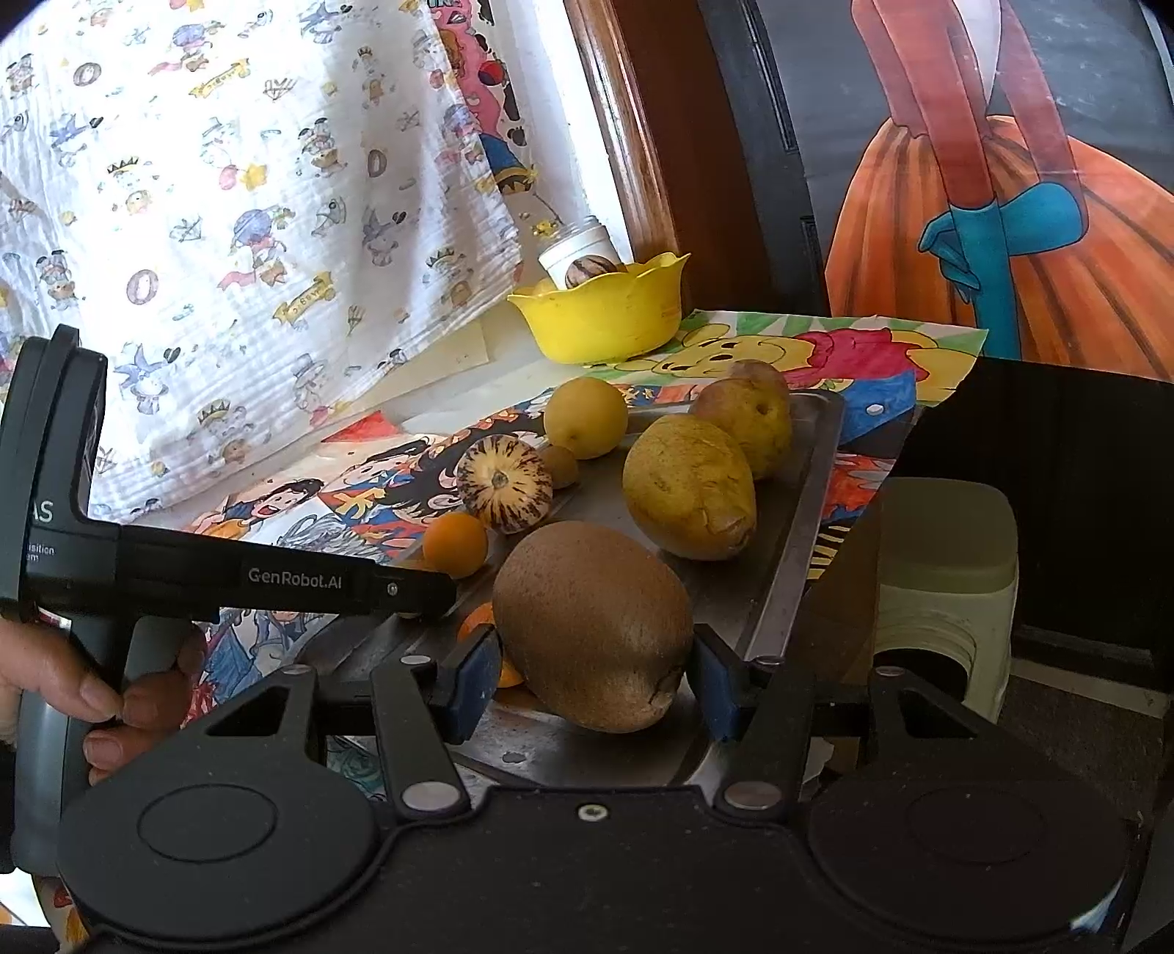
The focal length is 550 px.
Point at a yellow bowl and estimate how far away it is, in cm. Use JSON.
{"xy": [617, 316], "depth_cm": 53.5}
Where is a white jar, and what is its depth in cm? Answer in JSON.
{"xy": [580, 253], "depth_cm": 53.4}
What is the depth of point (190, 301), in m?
0.38
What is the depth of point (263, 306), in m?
0.43
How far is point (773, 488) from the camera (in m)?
0.26
